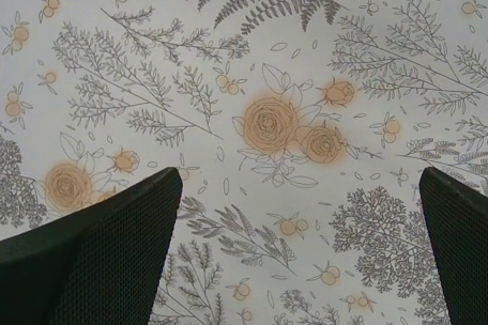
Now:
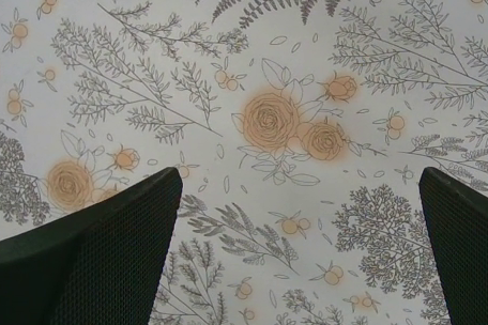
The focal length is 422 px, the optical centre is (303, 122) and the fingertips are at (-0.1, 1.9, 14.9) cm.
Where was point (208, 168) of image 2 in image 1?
[208, 170]
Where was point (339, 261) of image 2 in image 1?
[336, 261]
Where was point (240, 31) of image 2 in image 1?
[241, 37]
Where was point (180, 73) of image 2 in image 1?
[181, 77]
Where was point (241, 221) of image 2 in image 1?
[240, 223]
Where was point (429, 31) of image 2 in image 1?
[423, 40]
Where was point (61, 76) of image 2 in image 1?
[62, 79]
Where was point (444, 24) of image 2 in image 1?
[438, 33]
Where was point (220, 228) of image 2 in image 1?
[220, 229]
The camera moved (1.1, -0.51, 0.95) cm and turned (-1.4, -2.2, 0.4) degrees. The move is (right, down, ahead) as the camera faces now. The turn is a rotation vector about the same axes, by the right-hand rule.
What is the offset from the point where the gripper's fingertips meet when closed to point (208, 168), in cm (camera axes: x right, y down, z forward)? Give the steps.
In image 1: (208, 170)
Lens distortion: small
Without the rotation = (208, 170) rotated by (1.4, 2.2, -0.4) degrees = (225, 160)
Shift in x = 225 − 208 = 17 px
Pixels from centre = 225 − 303 = -78 px
Depth = (focal length × move right − pixels from centre × move ahead) / shift = (422 × 1.1 − (-78) × 0.95) / 17 = (464.2 − (-74.1)) / 17 = 538.3 / 17 = 31.7 cm
Right of the camera = (x − centre x) × depth / focal length = (208 − 303) × 31.7 / 422 = -7.1 cm
Down from the camera = (y − centre y) × depth / focal length = (168 − 122) × 31.7 / 422 = 3.5 cm
Offset = (right, down, depth) − fingertips = (-7.1, 3.5, 31.7) − (-0.1, 1.9, 14.9) = (-7.0, 1.6, 16.8) cm
Between the fingers? no
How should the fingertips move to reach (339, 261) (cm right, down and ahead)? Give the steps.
In image 1: (336, 261)
Lens distortion: small
Without the rotation = (336, 261) rotated by (1.4, 2.2, -0.4) degrees = (353, 250)
Shift in x = 353 − 339 = 14 px
Pixels from centre = 353 − 303 = 50 px
Depth = (focal length × move right − pixels from centre × move ahead) / shift = (422 × 1.1 − 50 × 0.95) / 14 = (464.2 − 47.5) / 14 = 416.7 / 14 = 29.8 cm
Right of the camera = (x − centre x) × depth / focal length = (339 − 303) × 29.8 / 422 = 2.5 cm
Down from the camera = (y − centre y) × depth / focal length = (261 − 122) × 29.8 / 422 = 9.8 cm
Offset = (right, down, depth) − fingertips = (2.5, 9.8, 29.8) − (-0.1, 1.9, 14.9) = (2.6, 7.9, 14.9) cm
Between the fingers? no
